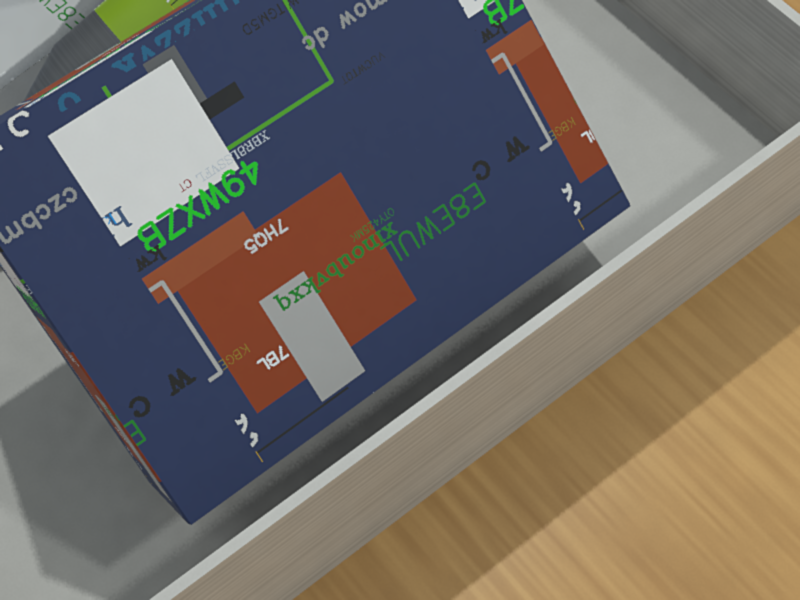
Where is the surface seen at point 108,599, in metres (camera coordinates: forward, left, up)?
(0.549, 0.113, -0.116)

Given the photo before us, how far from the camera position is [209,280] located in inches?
19.72

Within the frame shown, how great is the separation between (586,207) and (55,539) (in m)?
0.25

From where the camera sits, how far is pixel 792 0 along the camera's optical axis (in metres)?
0.68

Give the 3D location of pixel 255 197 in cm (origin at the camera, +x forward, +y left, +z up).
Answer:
(50.4, 5.2, 3.7)

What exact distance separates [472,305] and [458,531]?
0.297 feet

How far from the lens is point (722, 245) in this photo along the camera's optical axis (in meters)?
0.58

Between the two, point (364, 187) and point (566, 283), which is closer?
point (364, 187)

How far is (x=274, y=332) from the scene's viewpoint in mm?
512

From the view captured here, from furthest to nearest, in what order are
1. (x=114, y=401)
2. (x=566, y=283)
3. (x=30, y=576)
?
(x=566, y=283), (x=30, y=576), (x=114, y=401)

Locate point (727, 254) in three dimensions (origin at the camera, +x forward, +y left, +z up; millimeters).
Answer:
(592, -137, 19)

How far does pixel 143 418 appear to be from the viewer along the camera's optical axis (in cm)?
49.7

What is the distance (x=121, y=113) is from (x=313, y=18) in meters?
0.08

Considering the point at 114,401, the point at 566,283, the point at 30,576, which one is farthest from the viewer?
the point at 566,283

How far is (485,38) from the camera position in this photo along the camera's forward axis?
53.1cm

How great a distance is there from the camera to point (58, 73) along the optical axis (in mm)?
598

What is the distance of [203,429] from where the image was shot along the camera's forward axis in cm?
50.6

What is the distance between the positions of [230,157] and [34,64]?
22.8 centimetres

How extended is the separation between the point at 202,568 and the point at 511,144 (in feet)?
0.64

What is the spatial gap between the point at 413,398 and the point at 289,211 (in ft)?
0.37

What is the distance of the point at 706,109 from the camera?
644mm

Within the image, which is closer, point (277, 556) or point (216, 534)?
point (277, 556)
